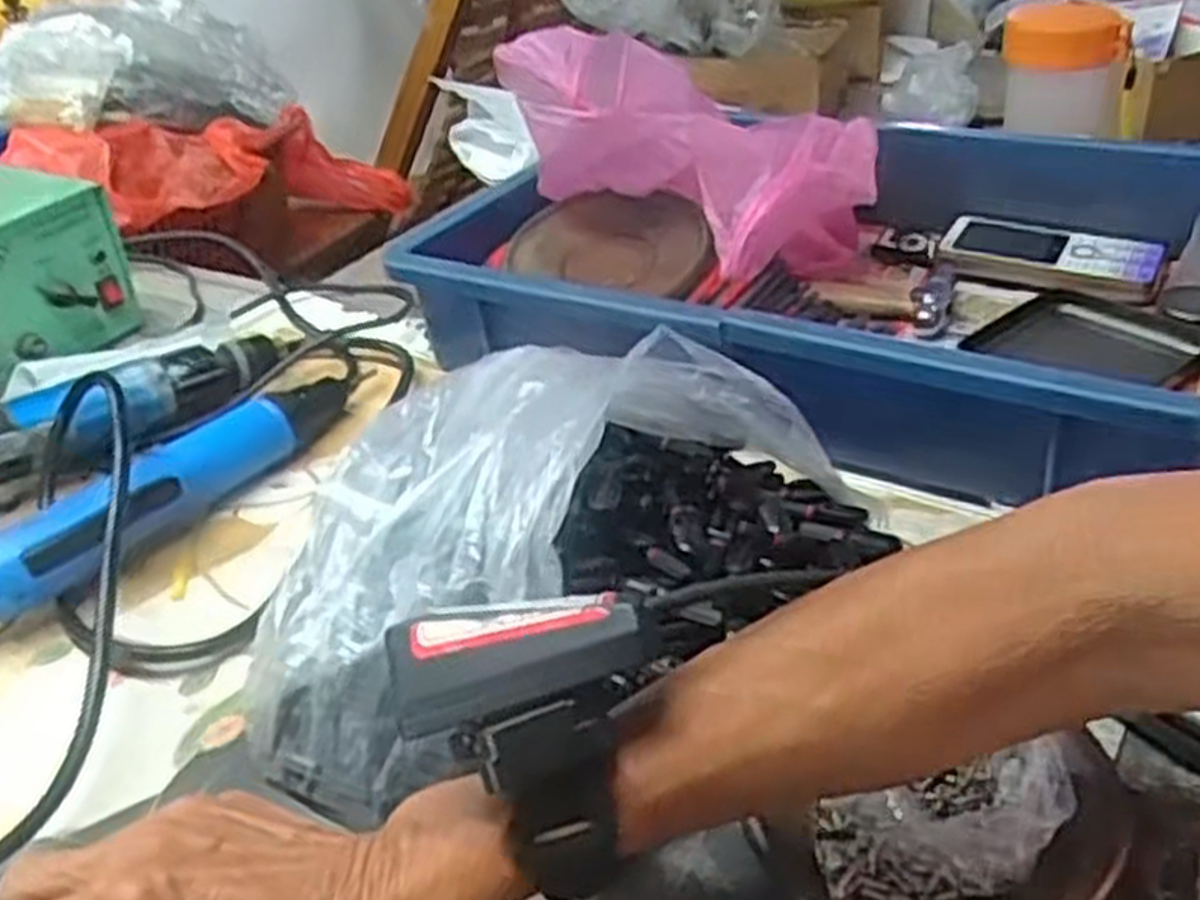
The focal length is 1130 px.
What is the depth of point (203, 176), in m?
0.967
